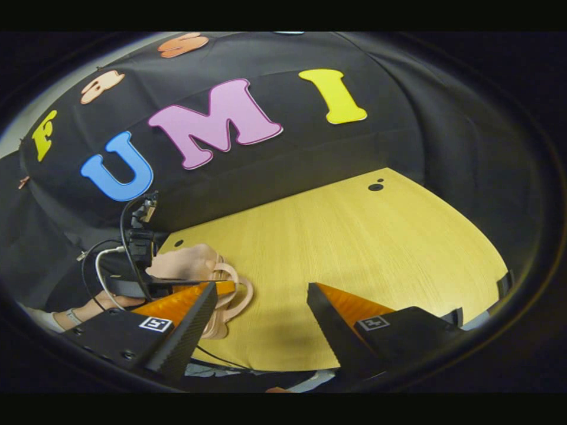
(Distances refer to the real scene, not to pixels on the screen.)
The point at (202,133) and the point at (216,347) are 0.696 metres apart.
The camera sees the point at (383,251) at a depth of 0.372 metres.
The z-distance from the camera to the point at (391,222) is 0.443 metres.
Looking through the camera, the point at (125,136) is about 0.379 metres away.
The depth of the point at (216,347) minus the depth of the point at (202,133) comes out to -0.243 metres.
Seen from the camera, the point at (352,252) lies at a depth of 0.406 metres.
